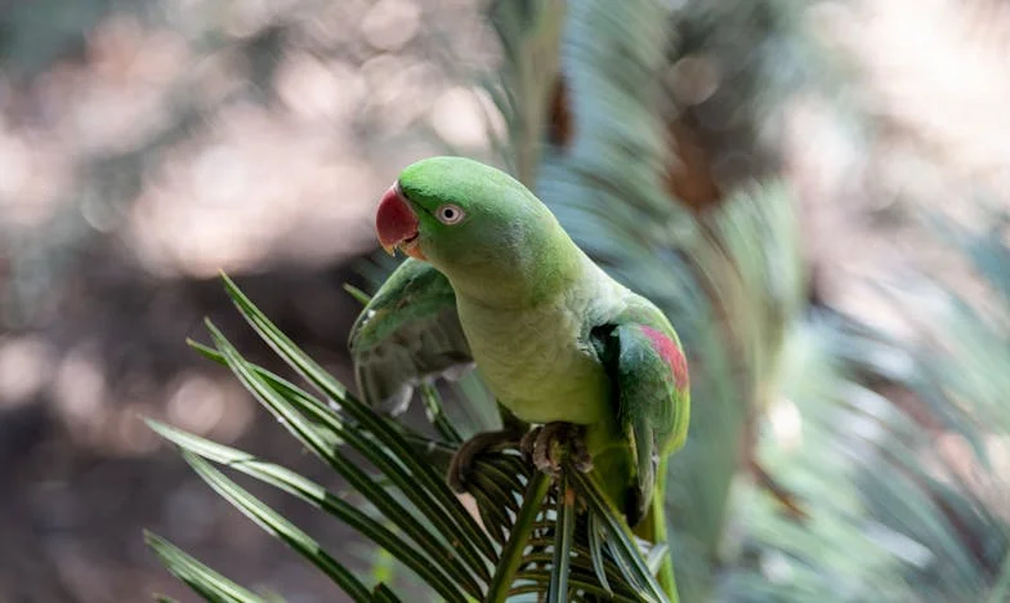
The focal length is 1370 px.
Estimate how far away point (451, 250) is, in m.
0.526
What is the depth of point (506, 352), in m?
0.545
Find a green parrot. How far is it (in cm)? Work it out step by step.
Position in the image: (524, 331)
Edges: (381, 200), (671, 575)
Apparent span = √((671 − 381)² + (575 − 200)²) = 474 px
Actual span ≈ 19.0 cm
Depth = focal length × actual span ÷ apparent span = 1370 × 19.0 ÷ 474 = 54.9 cm
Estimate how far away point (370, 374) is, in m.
0.594
